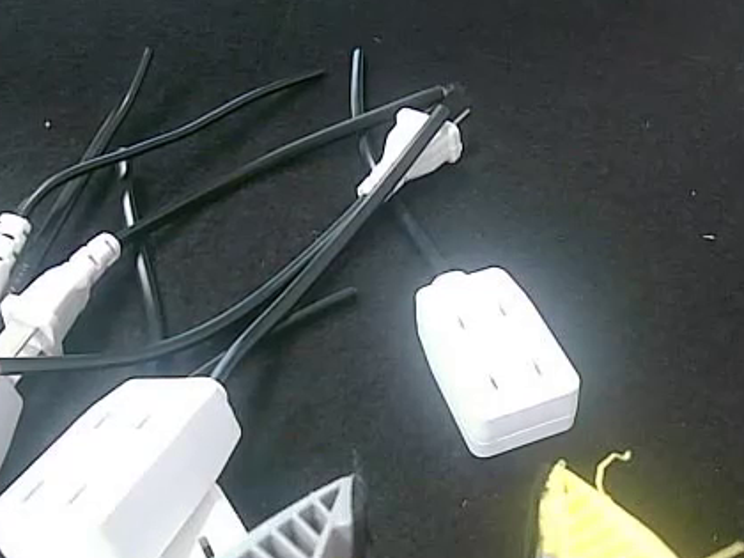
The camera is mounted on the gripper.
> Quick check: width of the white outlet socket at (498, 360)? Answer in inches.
Around 1.3 in
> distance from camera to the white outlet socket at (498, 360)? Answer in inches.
Around 8.1 in
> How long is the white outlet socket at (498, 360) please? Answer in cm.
Around 5.3 cm
